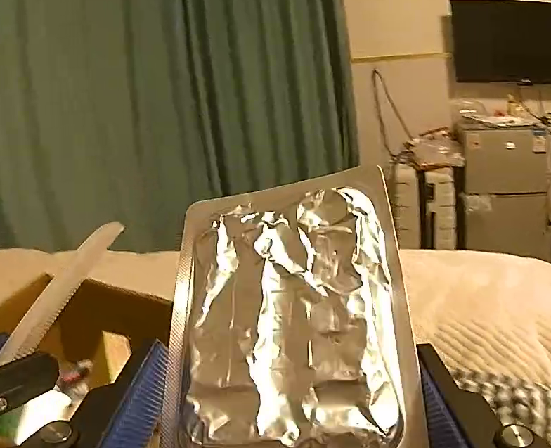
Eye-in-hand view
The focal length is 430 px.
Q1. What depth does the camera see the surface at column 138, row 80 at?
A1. About 197.0cm.

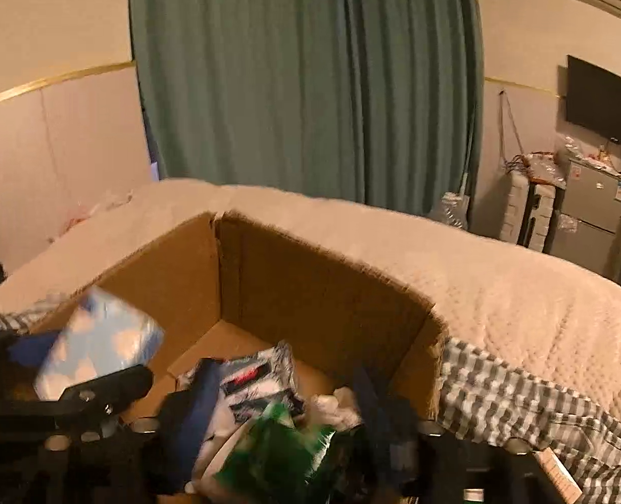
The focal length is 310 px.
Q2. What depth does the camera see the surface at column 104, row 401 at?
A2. About 8.7cm.

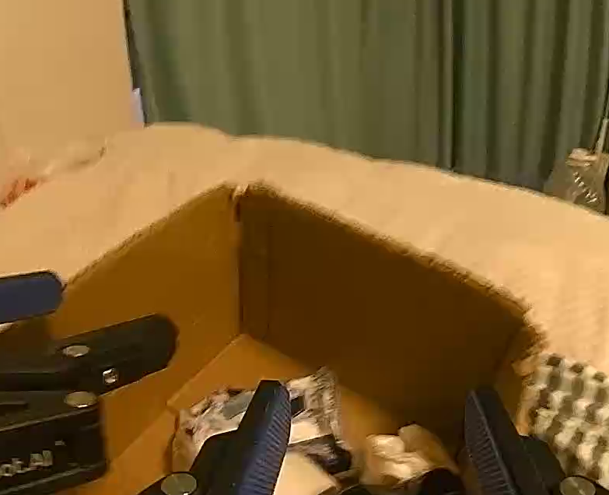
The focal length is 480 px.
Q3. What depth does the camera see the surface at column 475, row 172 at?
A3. About 231.8cm.

